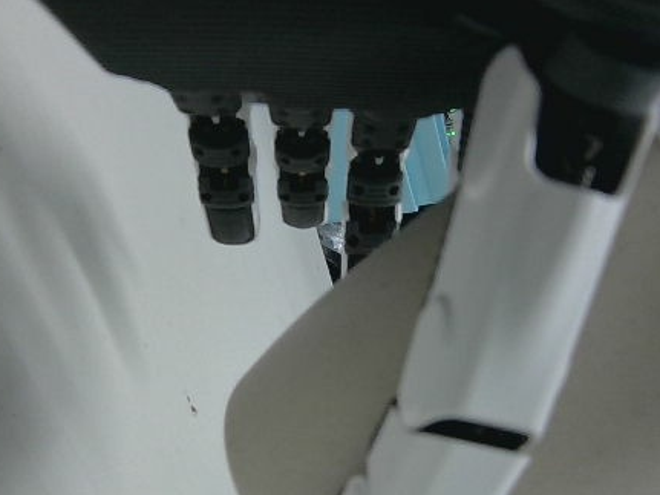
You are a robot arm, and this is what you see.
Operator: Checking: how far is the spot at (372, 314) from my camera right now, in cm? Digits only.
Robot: 11.4
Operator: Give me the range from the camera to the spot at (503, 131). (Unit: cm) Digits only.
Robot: 7.6
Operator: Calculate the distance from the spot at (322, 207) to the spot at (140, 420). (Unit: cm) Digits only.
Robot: 12.4
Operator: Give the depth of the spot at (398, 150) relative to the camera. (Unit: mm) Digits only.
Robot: 202
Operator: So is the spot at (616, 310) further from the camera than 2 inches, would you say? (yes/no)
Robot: Yes
